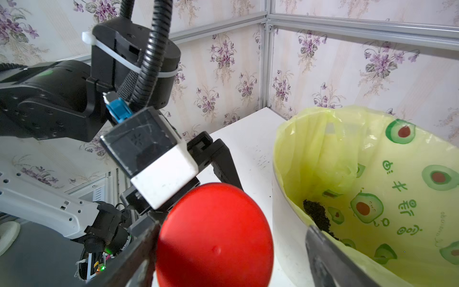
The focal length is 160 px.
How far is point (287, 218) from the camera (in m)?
0.22
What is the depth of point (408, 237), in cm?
25.5
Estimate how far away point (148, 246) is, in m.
0.08
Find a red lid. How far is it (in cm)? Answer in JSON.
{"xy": [215, 249], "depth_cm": 7.9}
